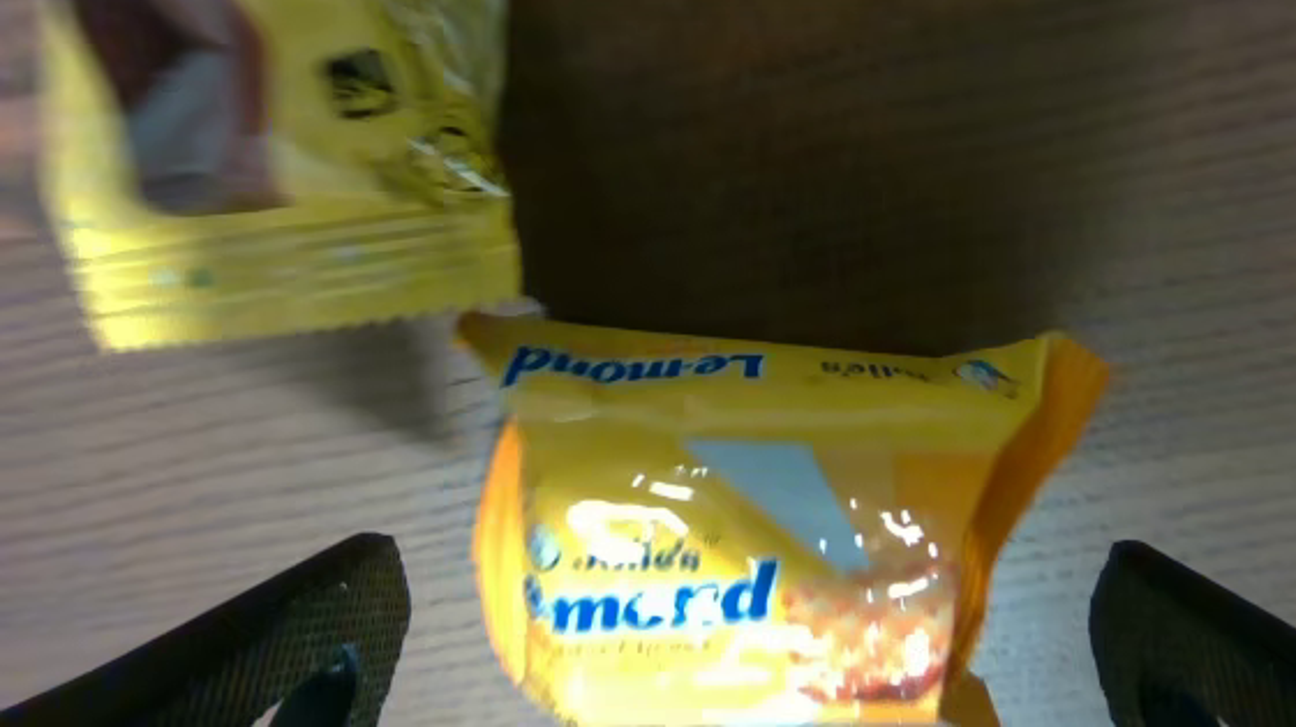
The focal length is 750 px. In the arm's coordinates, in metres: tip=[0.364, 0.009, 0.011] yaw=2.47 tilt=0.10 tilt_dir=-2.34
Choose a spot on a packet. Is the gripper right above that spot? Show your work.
Packet: at (756, 497)
Spot straight below the gripper: (737, 577)
Offset right in the image ≈ 0.002 m
Offset up in the image ≈ 0.015 m
Image right, in the arm's axes = (cos(yaw), sin(yaw)) = (cos(2.47), sin(2.47)) = (-0.783, 0.622)
Image up, in the arm's axes = (-sin(yaw), cos(yaw)) = (-0.622, -0.783)
Move = offset right * image right + offset up * image up = 0.002 * (-0.783, 0.622) + 0.015 * (-0.622, -0.783) = (-0.011, -0.011) m
Goal = tip + move = (0.364, 0.009) + (-0.011, -0.011) = (0.353, -0.002) m
Distance to move = sqrt((-0.011)^2 + (-0.011)^2) = 0.016 m
Lined up (within 0.02 m)? 0.016 < 0.02, so yes
